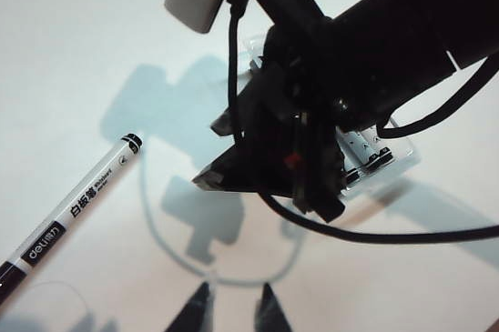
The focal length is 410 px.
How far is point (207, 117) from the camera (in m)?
0.355
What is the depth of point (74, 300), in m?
0.257
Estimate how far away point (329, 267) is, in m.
0.327
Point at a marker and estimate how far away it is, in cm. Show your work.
Pixel: (4, 281)
Edge pixels: (46, 218), (63, 234)
Size in the image = √((63 − 46)² + (234 − 218)²) = 23 px
True size ≈ 1.4 cm
Depth = focal length × true size / size in the image = 410 × 1.4 / 23 = 25.0 cm
